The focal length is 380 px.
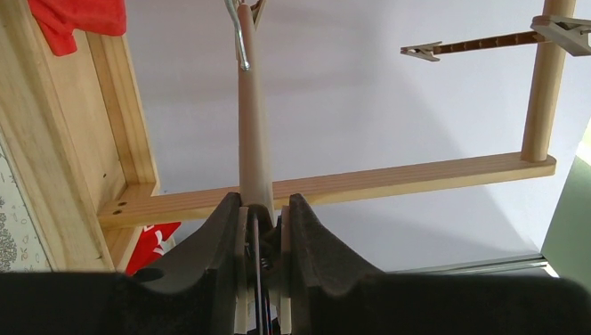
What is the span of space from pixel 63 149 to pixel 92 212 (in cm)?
6.7

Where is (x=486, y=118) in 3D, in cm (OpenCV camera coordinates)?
(38.2, -9.8, 78.8)

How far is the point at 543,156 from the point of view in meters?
0.492

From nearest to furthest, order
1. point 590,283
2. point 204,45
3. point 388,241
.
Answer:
point 204,45, point 388,241, point 590,283

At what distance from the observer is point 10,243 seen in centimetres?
30.5

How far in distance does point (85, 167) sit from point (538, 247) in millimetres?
1106

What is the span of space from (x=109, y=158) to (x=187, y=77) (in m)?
0.216

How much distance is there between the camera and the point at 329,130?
759 mm

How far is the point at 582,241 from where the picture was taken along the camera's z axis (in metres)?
1.301

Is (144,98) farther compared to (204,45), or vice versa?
(144,98)

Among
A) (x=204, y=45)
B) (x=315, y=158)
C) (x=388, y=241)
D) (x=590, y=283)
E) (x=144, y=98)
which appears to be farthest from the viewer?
(x=590, y=283)

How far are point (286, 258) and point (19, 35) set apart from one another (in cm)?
28.6

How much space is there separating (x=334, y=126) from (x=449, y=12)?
27.8 cm

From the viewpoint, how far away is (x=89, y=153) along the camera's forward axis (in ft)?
1.486

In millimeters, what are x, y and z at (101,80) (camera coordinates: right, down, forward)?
(-263, -118, 499)

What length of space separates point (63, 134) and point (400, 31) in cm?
55.3

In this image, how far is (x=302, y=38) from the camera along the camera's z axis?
25.38 inches

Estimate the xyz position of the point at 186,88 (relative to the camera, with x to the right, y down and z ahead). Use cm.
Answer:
(-19.6, -14.1, 67.0)

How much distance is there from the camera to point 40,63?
284 mm

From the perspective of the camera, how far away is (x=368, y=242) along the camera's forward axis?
96.8cm

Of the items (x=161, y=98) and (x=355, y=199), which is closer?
(x=355, y=199)

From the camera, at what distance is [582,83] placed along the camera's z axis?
771 millimetres

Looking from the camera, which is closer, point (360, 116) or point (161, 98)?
point (161, 98)
